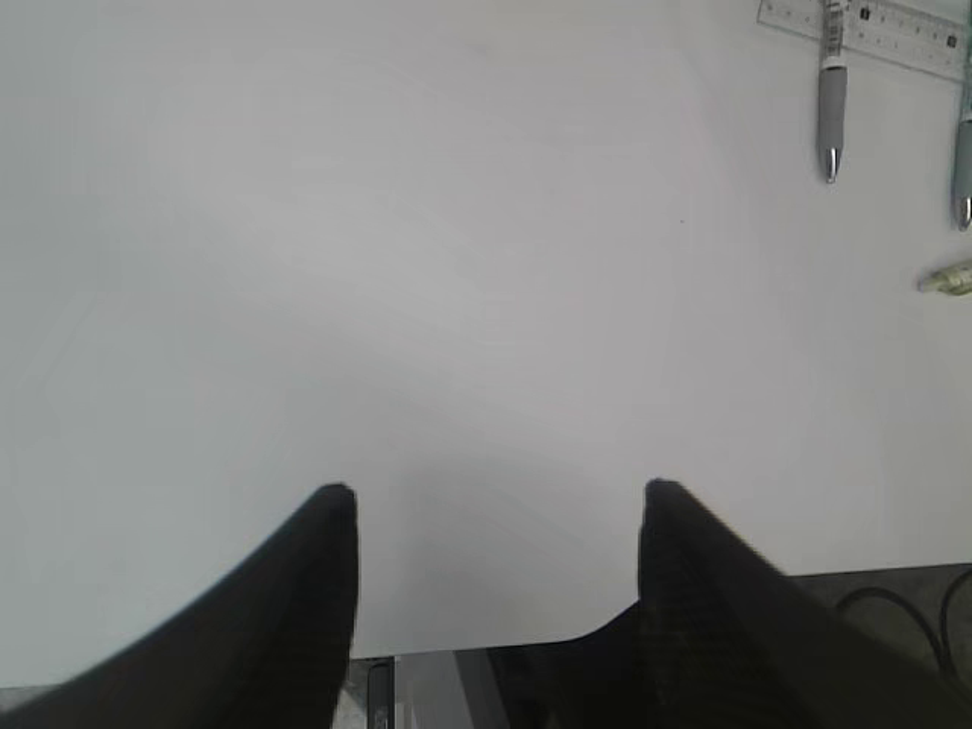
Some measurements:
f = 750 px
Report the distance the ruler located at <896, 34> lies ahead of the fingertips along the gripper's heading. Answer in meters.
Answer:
0.309 meters
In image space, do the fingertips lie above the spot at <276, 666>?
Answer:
yes
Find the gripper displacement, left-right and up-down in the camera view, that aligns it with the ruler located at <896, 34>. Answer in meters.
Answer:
0.202 meters right; 0.080 meters up
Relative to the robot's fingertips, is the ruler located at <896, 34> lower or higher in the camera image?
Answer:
higher
